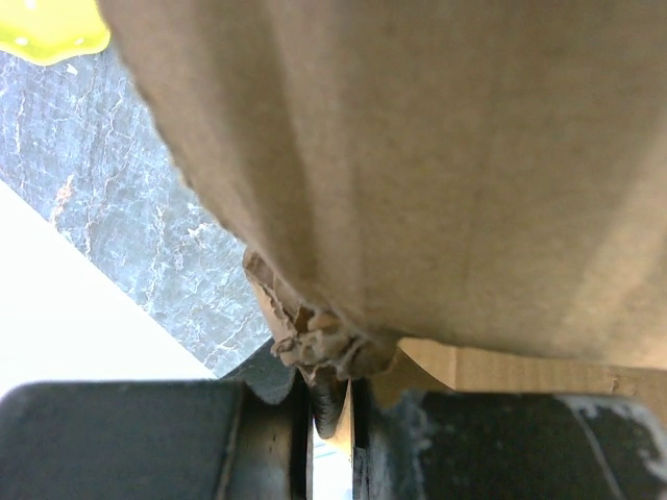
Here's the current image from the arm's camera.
Which is the far one, pixel <235, 243> or pixel <564, 229>?
[A] pixel <235, 243> [B] pixel <564, 229>
A
Of pixel <110, 321> and pixel <488, 195>, which lies nearer to the camera?
[A] pixel <488, 195> [B] pixel <110, 321>
A
Is it pixel <75, 128> or pixel <521, 445> that's farther from the camera?
[A] pixel <521, 445> [B] pixel <75, 128>
B
Checking: how far is pixel <521, 445> from pixel <564, 229>?
[A] 0.020 m [B] 0.043 m
B
Could you estimate how far pixel <60, 238> is from the camera?
[A] 0.760 m [B] 0.393 m
B
Pixel <75, 128> and pixel <235, 243>: distance?
[A] 0.155 m [B] 0.076 m [C] 0.108 m [D] 0.053 m
A
